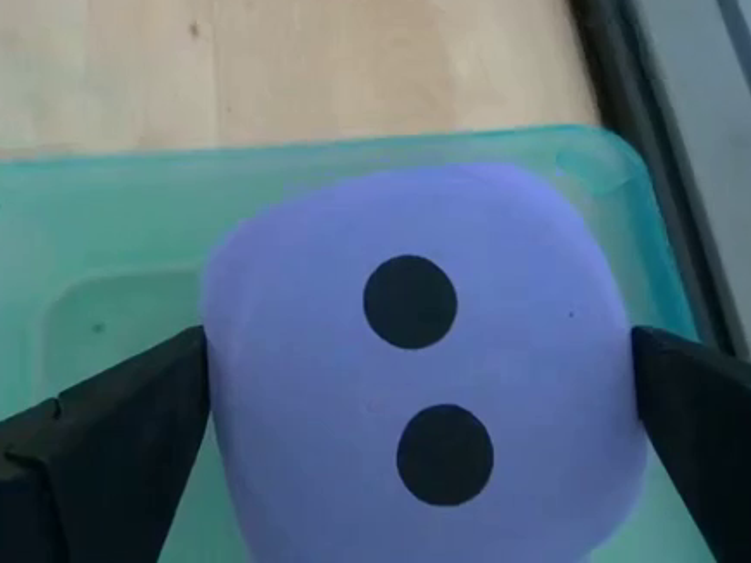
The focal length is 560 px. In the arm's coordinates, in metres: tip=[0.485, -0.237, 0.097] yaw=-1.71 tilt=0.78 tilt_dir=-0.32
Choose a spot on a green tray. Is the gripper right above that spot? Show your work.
Green tray: at (16, 270)
Going straight down, the gripper lands at: (420, 352)
Gap right in the image: about -0.112 m
Gap up in the image: about 0.040 m
Image right, in the arm's axes = (cos(yaw), sin(yaw)) = (cos(-1.71), sin(-1.71)) = (-0.139, -0.990)
Image up, in the arm's axes = (-sin(yaw), cos(yaw)) = (0.990, -0.139)
Move = gap right * image right + gap up * image up = -0.112 * (-0.139, -0.990) + 0.040 * (0.990, -0.139) = (0.055, 0.105) m
Target = tip + move = (0.485, -0.237) + (0.055, 0.105) = (0.540, -0.132) m
Length of the move = sqrt(0.055^2 + 0.105^2) = 0.119 m
Lined up (within 0.02 m)? 0.119 >= 0.02, so no
